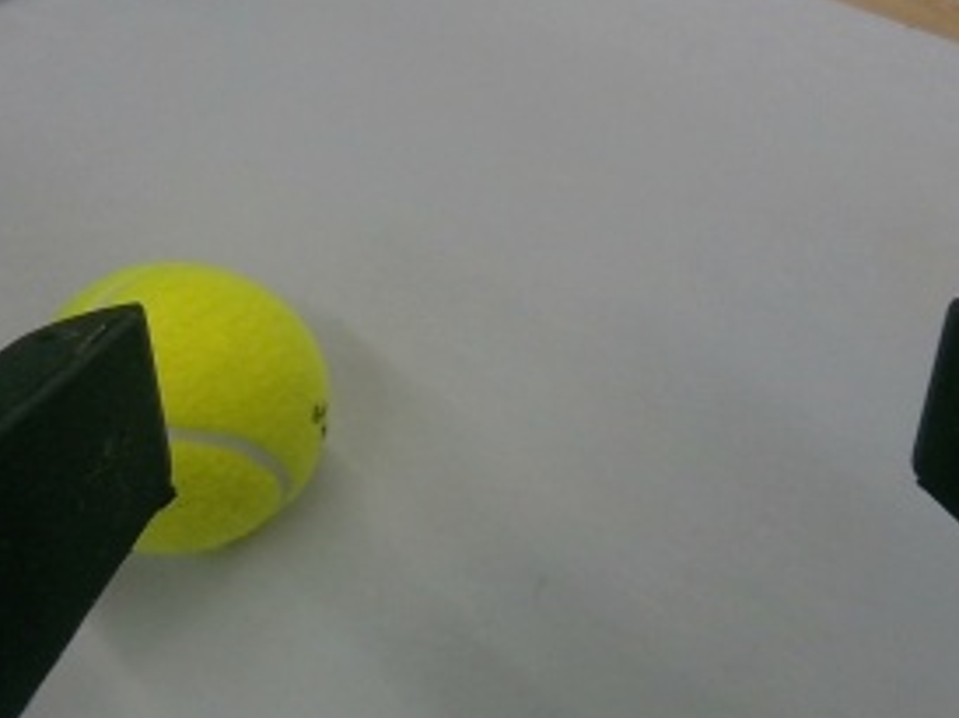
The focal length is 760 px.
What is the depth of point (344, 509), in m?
0.198
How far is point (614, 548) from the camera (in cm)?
19.3
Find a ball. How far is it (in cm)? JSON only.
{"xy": [218, 404], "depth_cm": 15.0}
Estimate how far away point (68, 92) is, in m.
0.311
